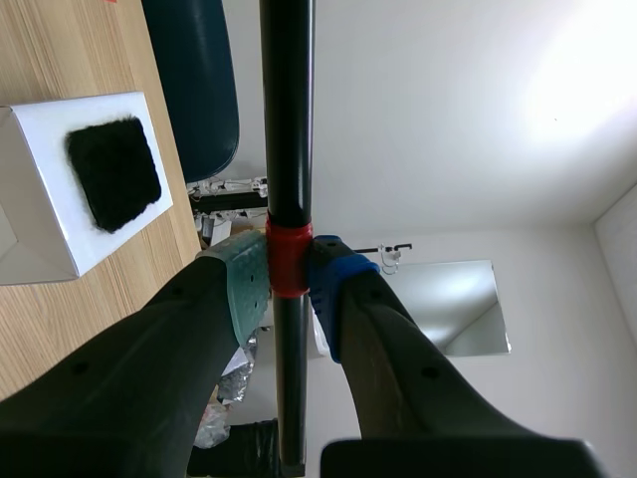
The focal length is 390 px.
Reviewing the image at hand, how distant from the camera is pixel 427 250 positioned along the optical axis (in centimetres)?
270.2

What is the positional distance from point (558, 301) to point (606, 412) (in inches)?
26.08

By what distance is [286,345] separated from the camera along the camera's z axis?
5.39 inches

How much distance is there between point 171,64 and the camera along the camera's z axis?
579mm

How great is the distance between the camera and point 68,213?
254 millimetres

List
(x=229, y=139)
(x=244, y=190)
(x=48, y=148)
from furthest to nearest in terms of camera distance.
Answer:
(x=244, y=190) → (x=229, y=139) → (x=48, y=148)

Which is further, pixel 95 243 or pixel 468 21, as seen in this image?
pixel 468 21

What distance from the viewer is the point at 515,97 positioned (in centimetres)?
159.1

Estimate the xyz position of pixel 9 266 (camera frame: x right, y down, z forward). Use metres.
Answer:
(-0.215, 0.020, 0.262)

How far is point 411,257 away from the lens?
2.704 metres

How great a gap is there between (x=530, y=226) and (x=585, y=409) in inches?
45.24

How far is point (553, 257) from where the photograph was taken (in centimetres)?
255.3

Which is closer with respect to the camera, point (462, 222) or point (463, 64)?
point (463, 64)

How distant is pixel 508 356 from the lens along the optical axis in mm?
2384

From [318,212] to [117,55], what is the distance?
1.989 metres

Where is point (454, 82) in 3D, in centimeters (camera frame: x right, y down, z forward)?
(50.9, -60.7, 152.0)

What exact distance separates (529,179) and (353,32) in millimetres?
1354

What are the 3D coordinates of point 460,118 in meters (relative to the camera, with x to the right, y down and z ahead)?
(0.593, -0.520, 1.696)

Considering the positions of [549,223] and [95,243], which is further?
[549,223]

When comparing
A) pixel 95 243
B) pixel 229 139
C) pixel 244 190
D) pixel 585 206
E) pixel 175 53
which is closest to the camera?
pixel 95 243

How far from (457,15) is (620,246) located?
6.148 ft

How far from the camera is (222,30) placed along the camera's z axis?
60.8 cm

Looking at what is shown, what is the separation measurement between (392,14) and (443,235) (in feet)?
5.660
